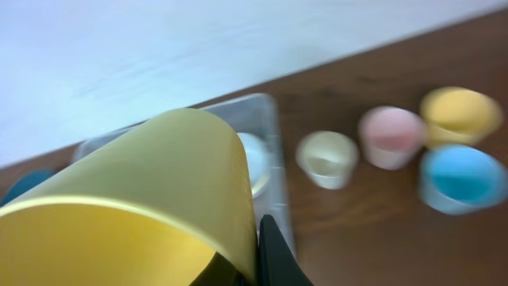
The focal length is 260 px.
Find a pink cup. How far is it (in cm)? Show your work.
Location: (392, 127)
Edge pixels: (392, 107), (392, 169)
Apparent size = 169 - 107 = 62 px
Actual size ≈ 9.8 cm
Distance from the camera = focal length * actual size / apparent size = 260 * 9.8 / 62 = 41.1 cm
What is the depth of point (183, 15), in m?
0.439
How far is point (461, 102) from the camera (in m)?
0.364
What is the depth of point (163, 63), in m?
0.514
